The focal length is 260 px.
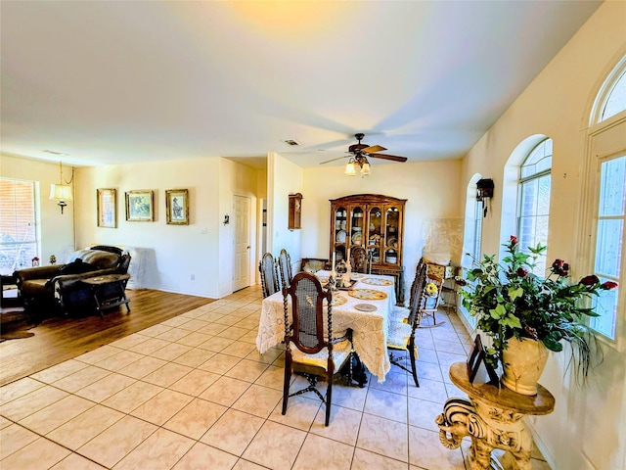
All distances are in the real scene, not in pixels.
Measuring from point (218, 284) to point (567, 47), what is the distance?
16.8 feet

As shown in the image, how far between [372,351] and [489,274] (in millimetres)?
1069

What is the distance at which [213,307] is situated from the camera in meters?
4.38

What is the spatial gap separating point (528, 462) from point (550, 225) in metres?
1.40

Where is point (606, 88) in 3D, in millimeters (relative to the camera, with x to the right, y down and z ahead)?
(1522, -757, 1359)

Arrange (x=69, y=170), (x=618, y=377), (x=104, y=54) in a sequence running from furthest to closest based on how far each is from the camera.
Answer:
(x=69, y=170), (x=104, y=54), (x=618, y=377)

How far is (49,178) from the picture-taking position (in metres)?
5.58

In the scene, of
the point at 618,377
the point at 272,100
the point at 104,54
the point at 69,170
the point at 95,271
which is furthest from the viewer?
the point at 69,170

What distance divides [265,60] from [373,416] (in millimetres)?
2748

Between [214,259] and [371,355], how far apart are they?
12.1ft

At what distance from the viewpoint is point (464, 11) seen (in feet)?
4.64

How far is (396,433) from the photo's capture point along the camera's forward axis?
6.05 feet

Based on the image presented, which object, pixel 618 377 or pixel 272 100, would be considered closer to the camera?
pixel 618 377

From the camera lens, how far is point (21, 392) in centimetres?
217

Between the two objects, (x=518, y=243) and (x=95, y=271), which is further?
(x=95, y=271)

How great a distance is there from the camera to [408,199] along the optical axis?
16.4 feet

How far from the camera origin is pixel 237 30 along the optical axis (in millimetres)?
1578

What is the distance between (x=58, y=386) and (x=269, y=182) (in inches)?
135

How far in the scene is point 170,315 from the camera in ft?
13.1

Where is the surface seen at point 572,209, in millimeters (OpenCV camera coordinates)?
(1519, -152, 1536)

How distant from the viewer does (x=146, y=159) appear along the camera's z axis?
5145 mm

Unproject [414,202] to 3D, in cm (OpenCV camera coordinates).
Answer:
(193, -62, 499)

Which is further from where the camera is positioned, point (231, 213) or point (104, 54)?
point (231, 213)
